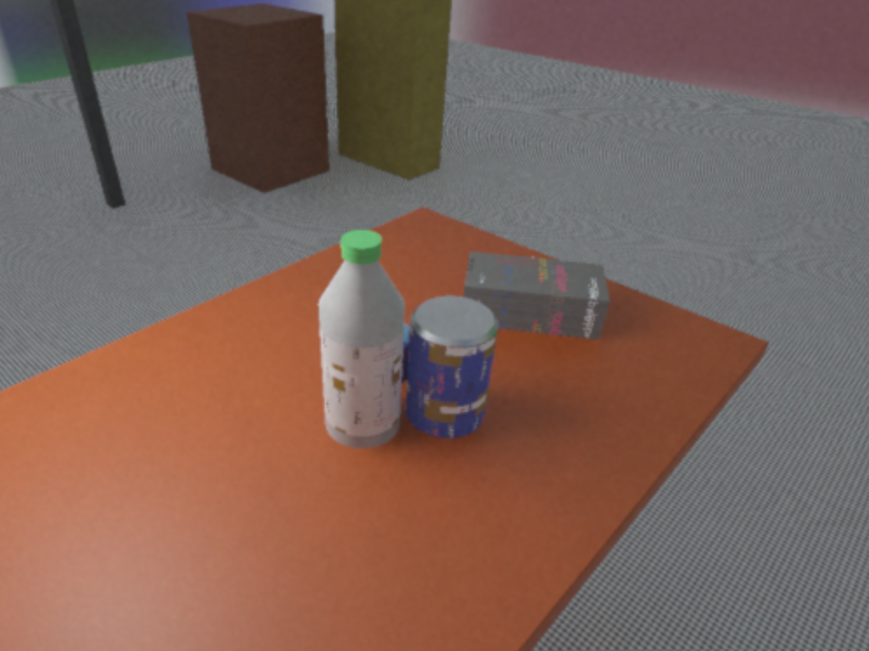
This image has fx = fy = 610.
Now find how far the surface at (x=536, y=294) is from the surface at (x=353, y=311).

0.274 m

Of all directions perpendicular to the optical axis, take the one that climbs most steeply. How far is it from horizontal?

56°

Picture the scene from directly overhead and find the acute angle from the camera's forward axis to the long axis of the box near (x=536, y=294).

86°

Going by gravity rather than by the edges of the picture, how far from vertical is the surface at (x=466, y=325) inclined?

90°

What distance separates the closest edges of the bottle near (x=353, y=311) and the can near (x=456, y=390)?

0.007 m

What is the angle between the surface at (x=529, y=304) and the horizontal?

90°

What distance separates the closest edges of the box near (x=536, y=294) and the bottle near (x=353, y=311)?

0.161 m

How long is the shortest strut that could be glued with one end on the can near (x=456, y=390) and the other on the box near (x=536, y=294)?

0.117 m

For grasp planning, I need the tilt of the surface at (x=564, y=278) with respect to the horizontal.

0°

